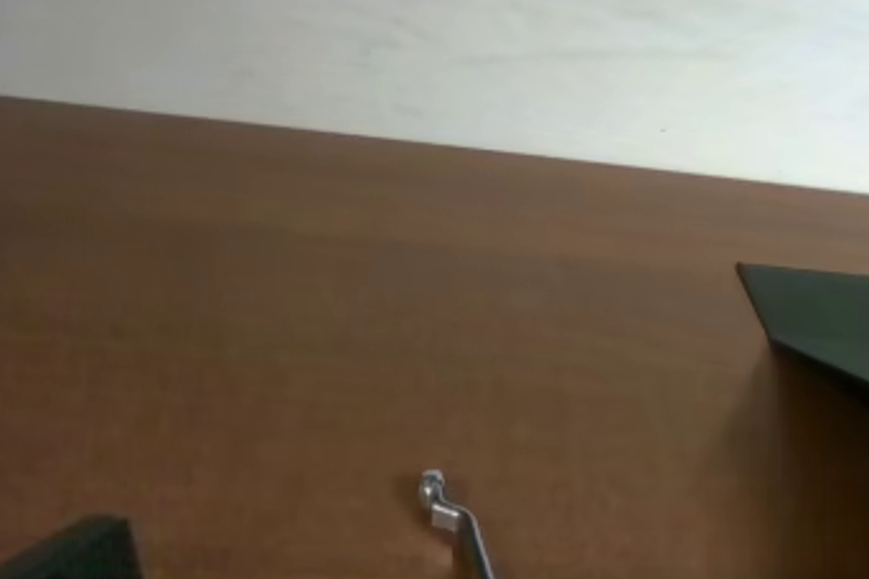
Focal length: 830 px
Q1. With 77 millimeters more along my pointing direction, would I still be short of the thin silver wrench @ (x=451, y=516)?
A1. Yes.

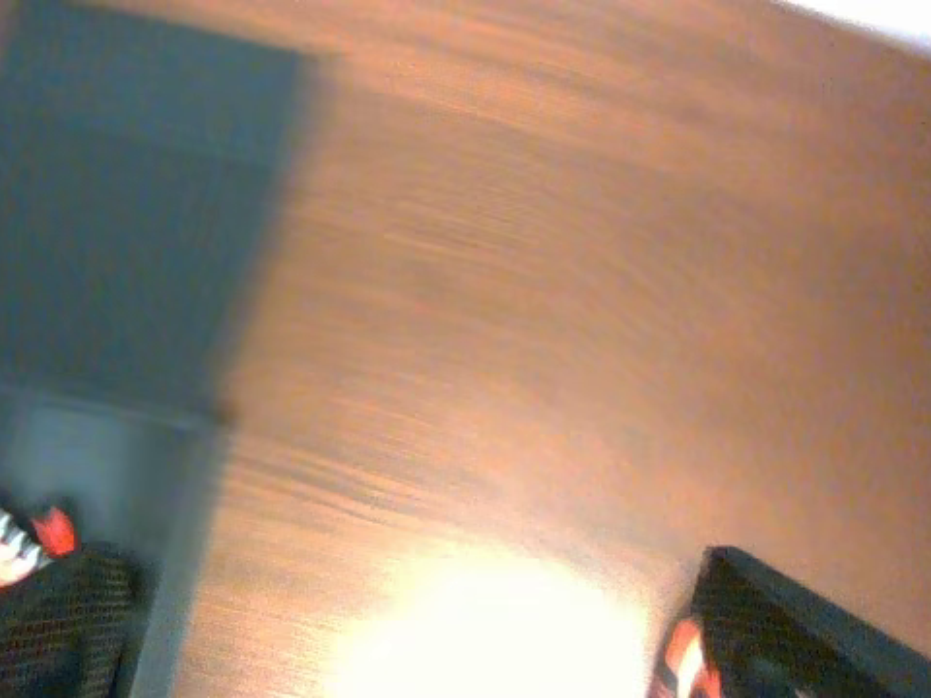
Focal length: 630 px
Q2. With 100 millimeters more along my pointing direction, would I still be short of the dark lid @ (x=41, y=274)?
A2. Yes.

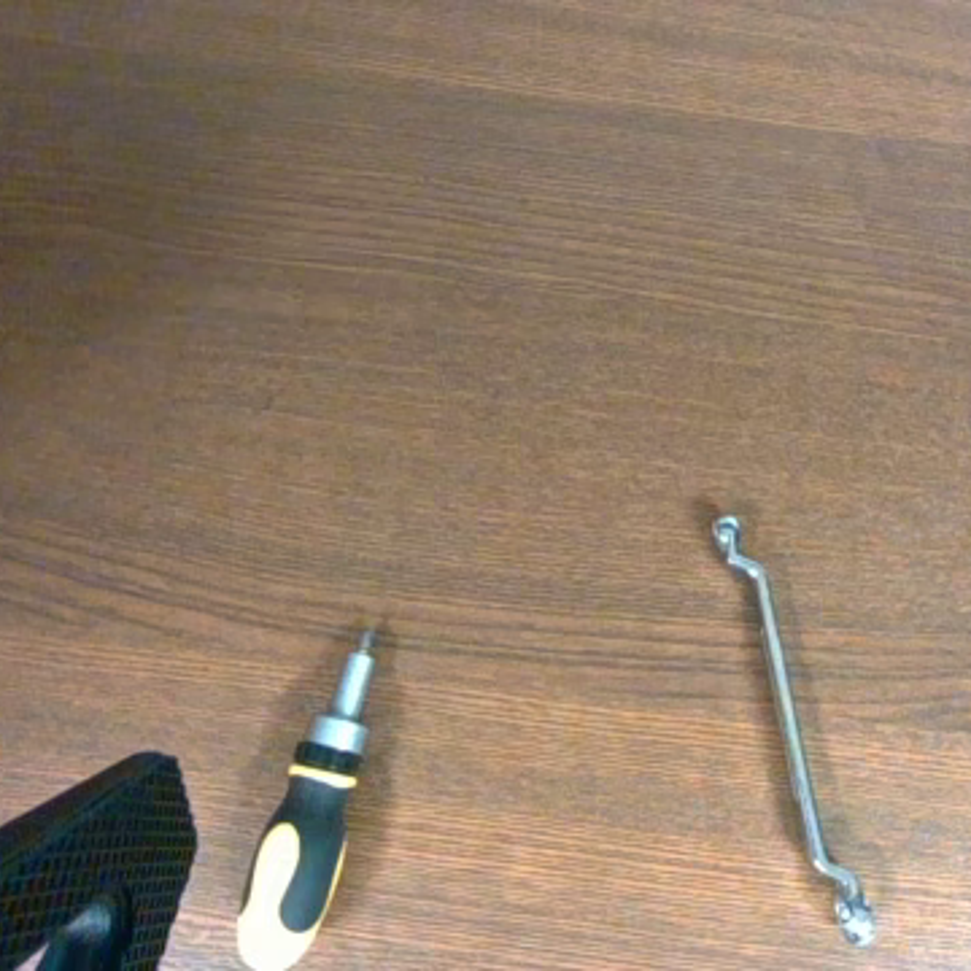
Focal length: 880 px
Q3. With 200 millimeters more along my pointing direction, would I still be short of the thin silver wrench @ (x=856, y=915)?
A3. No.

